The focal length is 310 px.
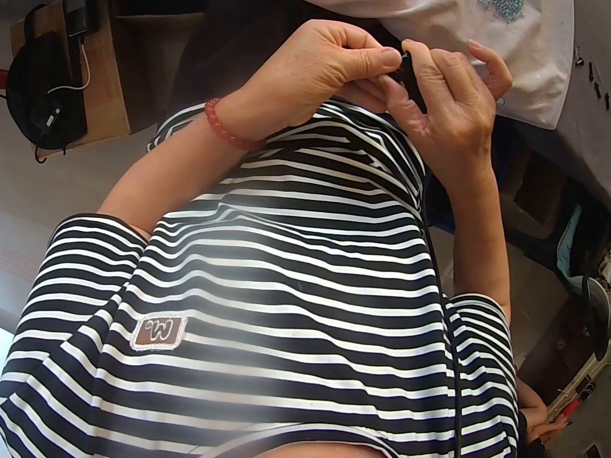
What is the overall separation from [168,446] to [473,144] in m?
0.274

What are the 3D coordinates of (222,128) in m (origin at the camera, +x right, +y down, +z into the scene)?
(-0.062, -0.078, 0.223)

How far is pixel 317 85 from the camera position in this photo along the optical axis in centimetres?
20.7

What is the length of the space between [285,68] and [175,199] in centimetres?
14.8

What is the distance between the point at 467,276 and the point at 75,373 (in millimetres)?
363

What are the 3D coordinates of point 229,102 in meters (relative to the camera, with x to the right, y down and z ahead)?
(-0.055, -0.099, 0.219)

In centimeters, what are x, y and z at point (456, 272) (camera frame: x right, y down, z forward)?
(18.8, 4.9, 34.3)

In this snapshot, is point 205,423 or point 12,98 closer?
point 205,423

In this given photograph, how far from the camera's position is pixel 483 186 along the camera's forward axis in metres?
0.251

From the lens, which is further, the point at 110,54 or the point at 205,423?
the point at 110,54

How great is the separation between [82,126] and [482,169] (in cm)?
69.2

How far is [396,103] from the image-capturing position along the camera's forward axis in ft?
0.750

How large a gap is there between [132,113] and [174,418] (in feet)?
2.331

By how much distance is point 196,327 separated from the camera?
0.155m

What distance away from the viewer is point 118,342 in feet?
0.450

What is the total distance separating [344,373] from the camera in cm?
17.2

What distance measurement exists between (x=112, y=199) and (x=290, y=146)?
0.597 ft

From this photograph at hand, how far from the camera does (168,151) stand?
24.0 cm

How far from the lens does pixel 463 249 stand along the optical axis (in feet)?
0.999

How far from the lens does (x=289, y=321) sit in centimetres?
18.5
